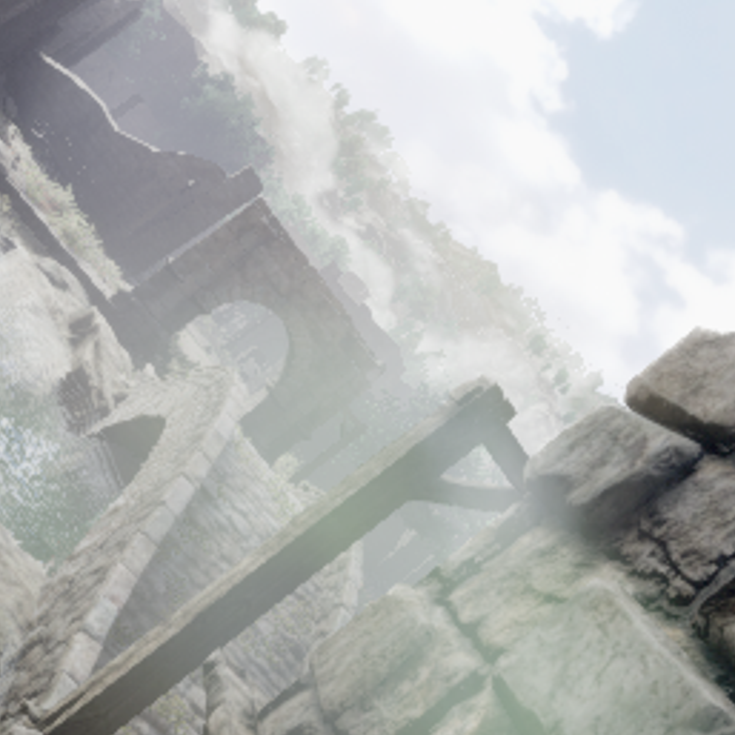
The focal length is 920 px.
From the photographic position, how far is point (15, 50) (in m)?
39.3

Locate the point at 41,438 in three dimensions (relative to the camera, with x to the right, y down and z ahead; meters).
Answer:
(-7.32, 1.68, 22.20)

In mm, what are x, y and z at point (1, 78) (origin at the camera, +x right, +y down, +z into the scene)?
(-14289, -11471, 38844)

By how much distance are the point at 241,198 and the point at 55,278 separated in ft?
48.3

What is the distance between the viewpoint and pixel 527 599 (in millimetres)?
3486

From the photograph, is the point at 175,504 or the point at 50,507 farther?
the point at 50,507

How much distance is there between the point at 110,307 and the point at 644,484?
28.7 m

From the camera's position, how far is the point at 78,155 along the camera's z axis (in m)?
40.9

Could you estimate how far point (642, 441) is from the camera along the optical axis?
3.72 metres

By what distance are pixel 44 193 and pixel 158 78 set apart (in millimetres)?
51393

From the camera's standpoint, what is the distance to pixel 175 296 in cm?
3172

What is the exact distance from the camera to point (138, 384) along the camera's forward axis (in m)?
25.9

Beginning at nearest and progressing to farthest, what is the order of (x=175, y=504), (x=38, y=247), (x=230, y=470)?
(x=175, y=504), (x=230, y=470), (x=38, y=247)

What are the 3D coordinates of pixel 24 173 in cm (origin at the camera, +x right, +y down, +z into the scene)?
(-1088, -626, 3146)

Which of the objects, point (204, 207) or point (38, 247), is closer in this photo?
point (38, 247)

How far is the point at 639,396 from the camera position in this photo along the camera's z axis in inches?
162

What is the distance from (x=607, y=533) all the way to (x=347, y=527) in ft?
8.97

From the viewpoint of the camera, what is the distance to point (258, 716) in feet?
13.2

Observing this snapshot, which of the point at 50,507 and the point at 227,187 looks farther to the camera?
the point at 227,187

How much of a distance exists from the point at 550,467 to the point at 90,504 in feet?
61.2

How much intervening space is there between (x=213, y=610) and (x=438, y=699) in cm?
285

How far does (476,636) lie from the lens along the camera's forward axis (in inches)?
138

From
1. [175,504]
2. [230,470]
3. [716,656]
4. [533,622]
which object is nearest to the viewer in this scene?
[716,656]
